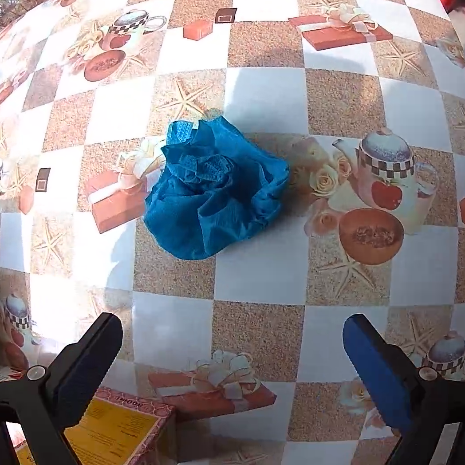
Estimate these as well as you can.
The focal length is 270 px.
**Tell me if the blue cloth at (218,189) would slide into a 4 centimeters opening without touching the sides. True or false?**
false

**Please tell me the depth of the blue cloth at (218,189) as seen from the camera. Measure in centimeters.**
around 16.1 centimeters

